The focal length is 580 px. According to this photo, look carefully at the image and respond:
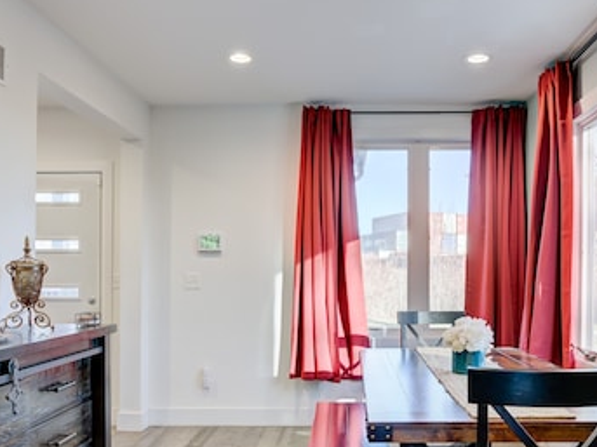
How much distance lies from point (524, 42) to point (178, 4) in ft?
6.38

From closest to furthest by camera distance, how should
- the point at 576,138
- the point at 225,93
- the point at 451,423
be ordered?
the point at 451,423 < the point at 576,138 < the point at 225,93

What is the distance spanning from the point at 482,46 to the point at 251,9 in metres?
1.36

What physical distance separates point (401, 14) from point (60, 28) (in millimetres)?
1855

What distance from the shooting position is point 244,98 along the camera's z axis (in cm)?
463

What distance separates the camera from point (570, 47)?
11.4 feet

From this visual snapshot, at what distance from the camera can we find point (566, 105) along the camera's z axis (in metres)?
3.59

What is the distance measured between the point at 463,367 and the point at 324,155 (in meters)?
2.49

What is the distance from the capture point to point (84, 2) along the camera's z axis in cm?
309

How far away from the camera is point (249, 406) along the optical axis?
4.62 m

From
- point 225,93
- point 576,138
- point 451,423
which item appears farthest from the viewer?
point 225,93

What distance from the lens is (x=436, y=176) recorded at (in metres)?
4.73

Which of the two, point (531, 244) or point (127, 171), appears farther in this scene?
point (127, 171)

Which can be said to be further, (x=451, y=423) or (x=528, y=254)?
(x=528, y=254)

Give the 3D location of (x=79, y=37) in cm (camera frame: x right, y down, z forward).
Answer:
(-123, -104, 353)

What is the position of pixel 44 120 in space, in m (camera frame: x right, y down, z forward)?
(-2.01, -0.80, 4.94)

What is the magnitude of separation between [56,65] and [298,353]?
252 cm

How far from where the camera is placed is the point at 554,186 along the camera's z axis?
12.0 feet

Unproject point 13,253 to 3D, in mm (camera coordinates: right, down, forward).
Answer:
(-1341, 150, 2873)

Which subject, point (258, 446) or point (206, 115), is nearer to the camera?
point (258, 446)

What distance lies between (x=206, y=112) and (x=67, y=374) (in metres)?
2.77

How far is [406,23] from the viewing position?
10.5ft

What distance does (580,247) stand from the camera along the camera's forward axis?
11.6ft
